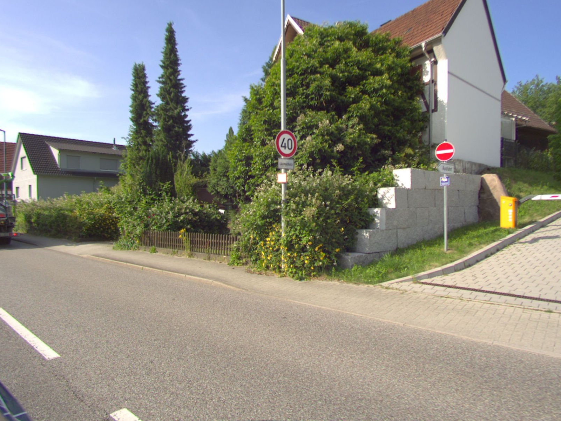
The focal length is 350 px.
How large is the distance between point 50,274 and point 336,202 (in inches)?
293

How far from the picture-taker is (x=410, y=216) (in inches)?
357

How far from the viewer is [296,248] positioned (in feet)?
24.1

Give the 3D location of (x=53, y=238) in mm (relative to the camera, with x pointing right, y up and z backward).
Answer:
(-12913, -1521, -19486)

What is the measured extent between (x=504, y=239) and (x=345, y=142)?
4.85 metres

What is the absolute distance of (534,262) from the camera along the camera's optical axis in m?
7.19

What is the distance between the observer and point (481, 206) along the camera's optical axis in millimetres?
11961

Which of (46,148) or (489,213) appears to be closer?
(489,213)

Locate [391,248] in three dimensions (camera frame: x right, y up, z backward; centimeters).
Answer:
(267, -90, -849)

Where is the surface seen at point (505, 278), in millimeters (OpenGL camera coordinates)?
(4068, -1192, -6484)

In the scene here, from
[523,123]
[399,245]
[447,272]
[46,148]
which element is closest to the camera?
[447,272]

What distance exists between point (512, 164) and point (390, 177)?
40.1 ft

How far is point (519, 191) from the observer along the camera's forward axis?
12.6 meters

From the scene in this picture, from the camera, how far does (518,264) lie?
7.22m

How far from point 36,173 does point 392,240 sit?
114 feet

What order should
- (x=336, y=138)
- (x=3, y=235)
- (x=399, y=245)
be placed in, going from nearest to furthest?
1. (x=399, y=245)
2. (x=336, y=138)
3. (x=3, y=235)

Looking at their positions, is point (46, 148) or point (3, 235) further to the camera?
point (46, 148)

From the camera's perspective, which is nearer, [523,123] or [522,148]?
[522,148]

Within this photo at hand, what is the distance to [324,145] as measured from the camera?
10411 millimetres

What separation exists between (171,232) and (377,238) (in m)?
8.17

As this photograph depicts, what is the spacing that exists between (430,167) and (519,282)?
6338 mm

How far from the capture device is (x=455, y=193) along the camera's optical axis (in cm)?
1089

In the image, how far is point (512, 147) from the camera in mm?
17805
